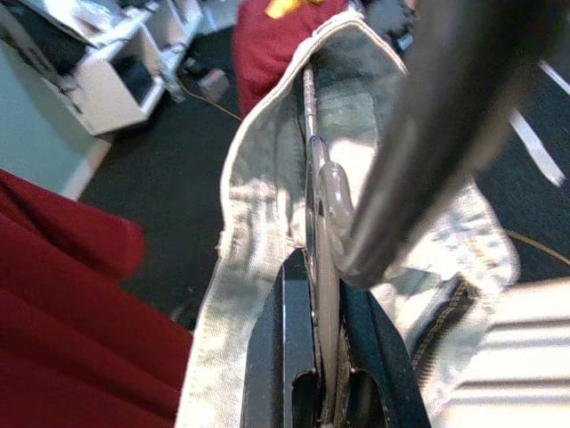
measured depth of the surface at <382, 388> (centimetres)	6
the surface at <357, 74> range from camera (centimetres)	12
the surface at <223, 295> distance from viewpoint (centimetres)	11
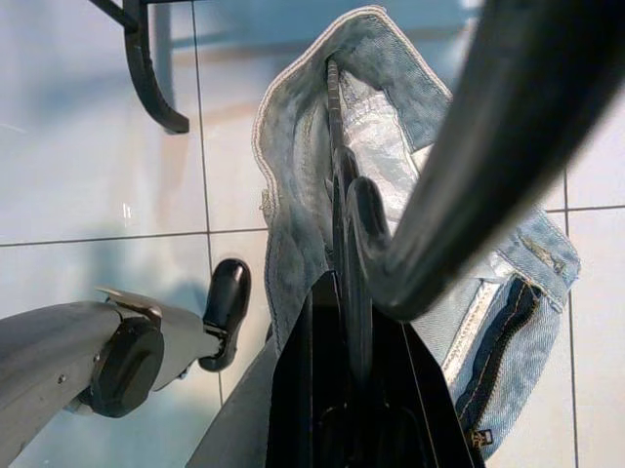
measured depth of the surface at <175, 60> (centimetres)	64
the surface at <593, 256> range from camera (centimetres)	59
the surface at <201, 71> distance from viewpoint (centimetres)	64
